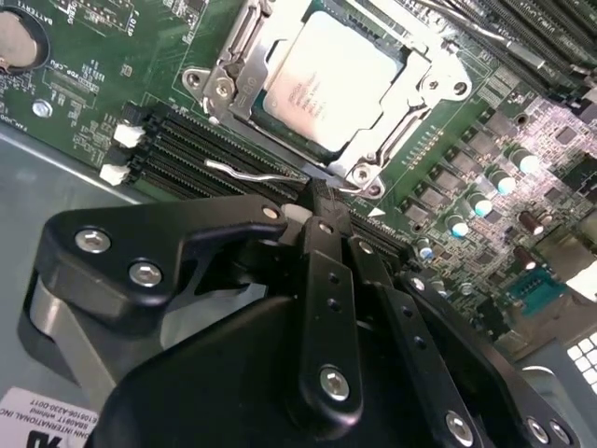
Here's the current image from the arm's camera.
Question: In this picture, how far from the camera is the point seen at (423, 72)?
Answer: 14.2cm.

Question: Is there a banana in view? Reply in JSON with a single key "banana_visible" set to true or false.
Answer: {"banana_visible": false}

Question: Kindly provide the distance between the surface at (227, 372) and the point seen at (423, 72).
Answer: 13.0cm.

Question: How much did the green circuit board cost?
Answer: The photo can't show what the circuit board cost, so I can't tell.

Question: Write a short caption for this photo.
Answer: Robot gripper over a green motherboard

